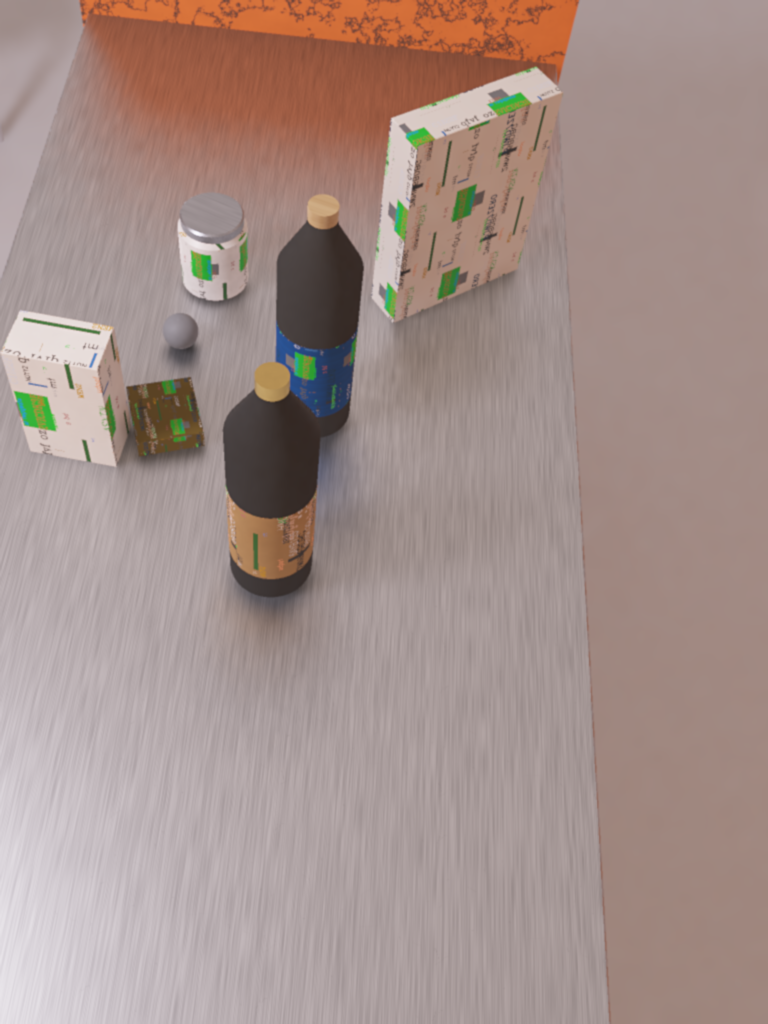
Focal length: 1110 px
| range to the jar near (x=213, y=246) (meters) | 1.3 |
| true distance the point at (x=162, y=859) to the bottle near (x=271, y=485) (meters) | 0.4 |
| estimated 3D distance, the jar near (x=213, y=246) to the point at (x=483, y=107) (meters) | 0.4 |
